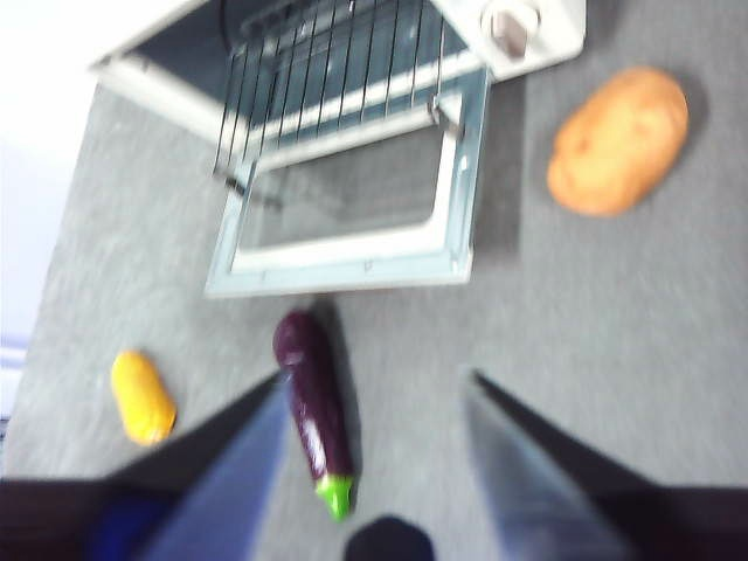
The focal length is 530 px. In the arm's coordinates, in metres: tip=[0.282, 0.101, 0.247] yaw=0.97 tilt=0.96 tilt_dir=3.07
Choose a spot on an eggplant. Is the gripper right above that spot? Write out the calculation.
Eggplant: at (313, 409)
Where the gripper would land: (617, 457)
Offset right in the picture ≈ -0.216 m
Offset up in the picture ≈ 0.043 m
Picture right, in the arm's axes = (cos(yaw), sin(yaw)) = (cos(0.97), sin(0.97)) = (0.565, 0.825)
Picture up, in the arm's axes = (-sin(yaw), cos(yaw)) = (-0.825, 0.565)
Move = offset right · picture right + offset up · picture up = -0.216 · (0.565, 0.825) + 0.043 · (-0.825, 0.565) = (-0.158, -0.154) m
Goal = tip + move = (0.282, 0.101) + (-0.158, -0.154) = (0.124, -0.053) m
Length of the move = √((-0.158)² + (-0.154)²) = 0.221 m
Lined up (within 0.02 m)? 0.221 ≥ 0.02, so no
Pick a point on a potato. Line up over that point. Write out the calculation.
Potato: at (617, 142)
Where the gripper would land: (617, 457)
Offset right in the picture ≈ 0.043 m
Offset up in the picture ≈ 0.166 m
Picture right, in the arm's axes = (cos(yaw), sin(yaw)) = (cos(0.97), sin(0.97)) = (0.565, 0.825)
Picture up, in the arm's axes = (-sin(yaw), cos(yaw)) = (-0.825, 0.565)
Move = offset right · picture right + offset up · picture up = 0.043 · (0.565, 0.825) + 0.166 · (-0.825, 0.565) = (-0.113, 0.129) m
Goal = tip + move = (0.282, 0.101) + (-0.113, 0.129) = (0.169, 0.230) m
Length of the move = √((-0.113)² + 0.129²) = 0.171 m
Already lined up (within 0.02 m)? 0.171 ≥ 0.02, so no
